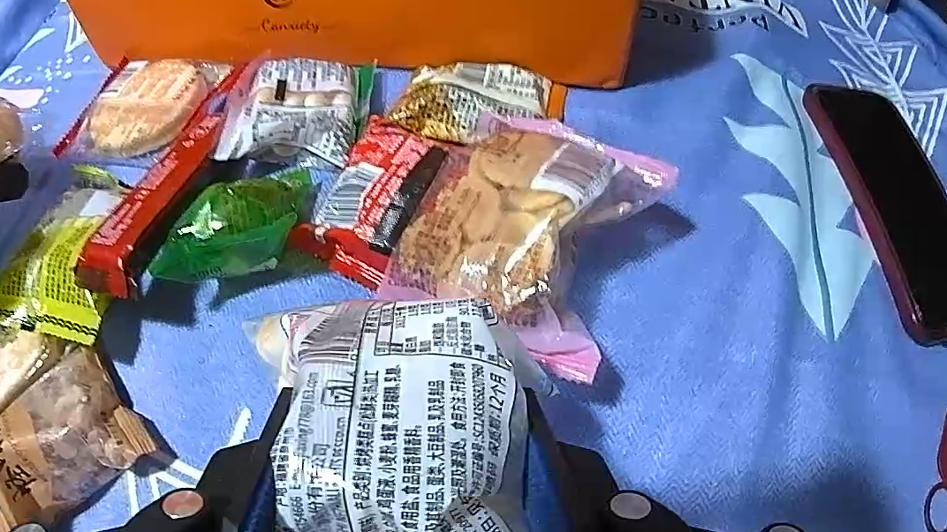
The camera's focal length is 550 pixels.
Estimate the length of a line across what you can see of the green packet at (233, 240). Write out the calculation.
Real size ≈ 3.6 cm
Edges: (223, 182), (239, 275)
Apparent size = √((239 - 223)² + (275 - 182)²) = 94 px
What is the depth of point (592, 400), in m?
0.174
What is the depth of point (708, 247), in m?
0.196
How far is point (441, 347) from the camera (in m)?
0.108
